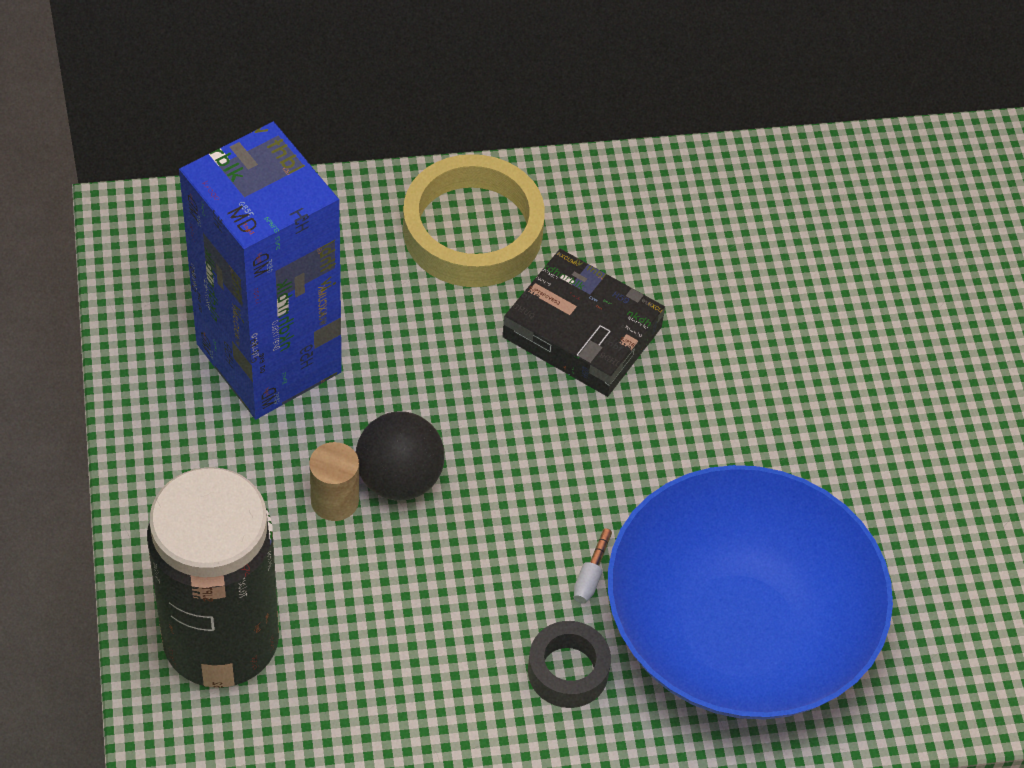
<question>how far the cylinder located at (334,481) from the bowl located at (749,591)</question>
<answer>27 centimetres</answer>
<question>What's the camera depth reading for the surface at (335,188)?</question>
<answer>169 centimetres</answer>
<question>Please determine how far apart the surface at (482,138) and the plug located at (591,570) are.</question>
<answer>60 centimetres</answer>
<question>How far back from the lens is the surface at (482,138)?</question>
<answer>201 centimetres</answer>
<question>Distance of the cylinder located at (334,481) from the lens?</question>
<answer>150 centimetres</answer>
